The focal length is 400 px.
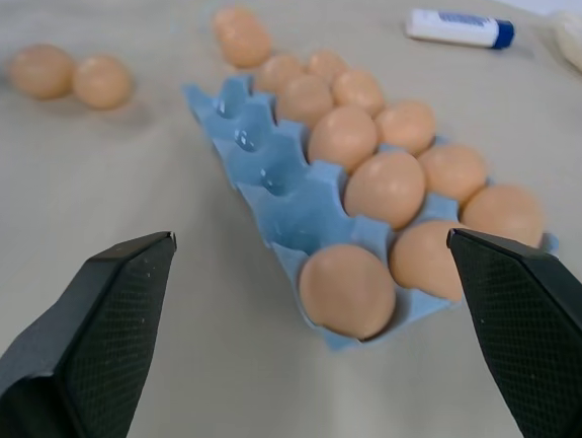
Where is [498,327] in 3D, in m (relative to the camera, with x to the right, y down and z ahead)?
(0.041, 0.022, 0.080)

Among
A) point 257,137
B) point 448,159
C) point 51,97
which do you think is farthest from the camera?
point 51,97

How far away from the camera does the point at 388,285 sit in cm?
18.0

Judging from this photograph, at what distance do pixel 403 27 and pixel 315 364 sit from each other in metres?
0.477

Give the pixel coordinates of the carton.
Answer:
[270,186]

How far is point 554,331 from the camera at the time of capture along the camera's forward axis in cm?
6.4

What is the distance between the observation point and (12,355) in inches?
2.20

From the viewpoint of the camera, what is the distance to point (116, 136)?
305 millimetres

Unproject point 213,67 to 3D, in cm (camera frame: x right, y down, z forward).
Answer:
(-7.9, -15.2, 39.7)

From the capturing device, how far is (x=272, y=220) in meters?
0.217

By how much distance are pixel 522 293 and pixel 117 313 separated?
0.071 metres

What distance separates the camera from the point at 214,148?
30.2 centimetres

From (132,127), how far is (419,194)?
227 millimetres

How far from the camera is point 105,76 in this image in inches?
12.26

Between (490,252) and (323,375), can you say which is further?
(323,375)

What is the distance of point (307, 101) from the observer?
27.5cm

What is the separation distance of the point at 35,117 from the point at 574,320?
37.2 cm

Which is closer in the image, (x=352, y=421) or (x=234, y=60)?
(x=352, y=421)
